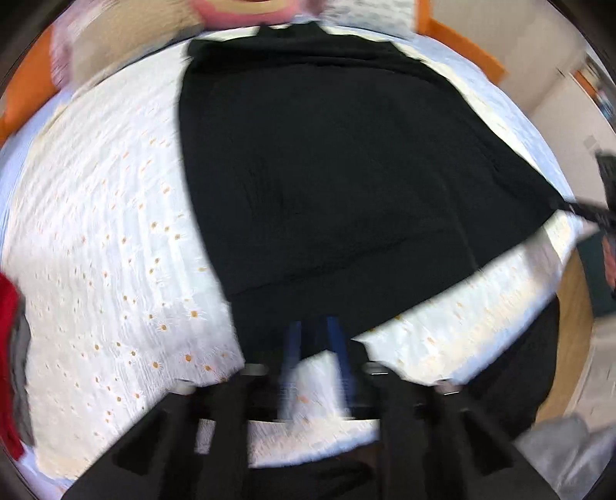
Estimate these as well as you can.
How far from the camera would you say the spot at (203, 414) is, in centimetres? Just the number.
6.6
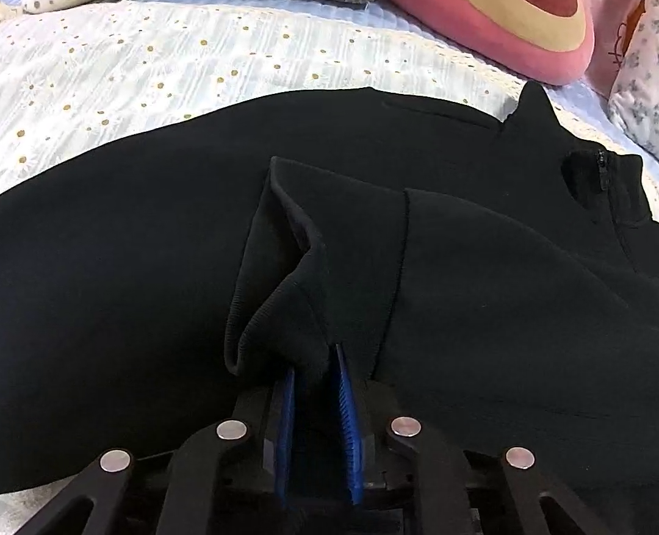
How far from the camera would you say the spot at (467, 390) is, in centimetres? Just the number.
12.7
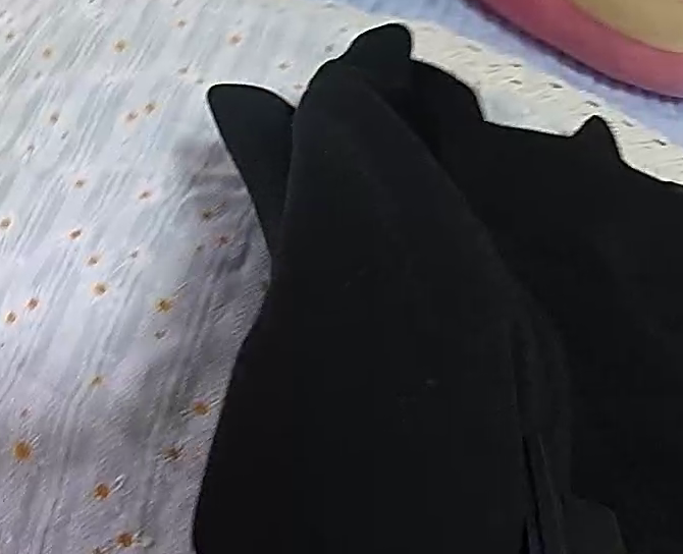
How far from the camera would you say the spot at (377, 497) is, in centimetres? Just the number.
9.3
